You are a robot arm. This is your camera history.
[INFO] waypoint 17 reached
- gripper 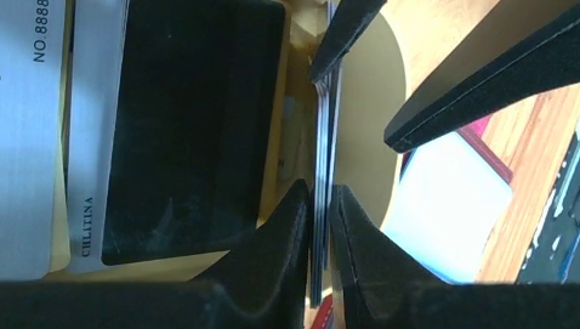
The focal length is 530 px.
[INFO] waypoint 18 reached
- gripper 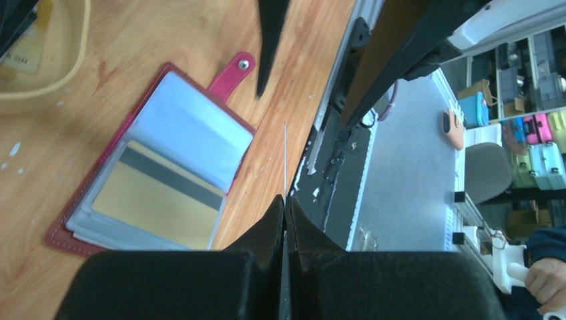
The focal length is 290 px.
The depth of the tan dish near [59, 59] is 189 mm.
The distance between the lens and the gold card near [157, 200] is 206 mm.
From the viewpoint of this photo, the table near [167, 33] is 248 mm away.
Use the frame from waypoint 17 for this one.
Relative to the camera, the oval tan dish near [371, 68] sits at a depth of 183 mm.
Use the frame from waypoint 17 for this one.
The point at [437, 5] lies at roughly 248 mm from the camera.
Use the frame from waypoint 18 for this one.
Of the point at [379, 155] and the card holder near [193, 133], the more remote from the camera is the point at [379, 155].
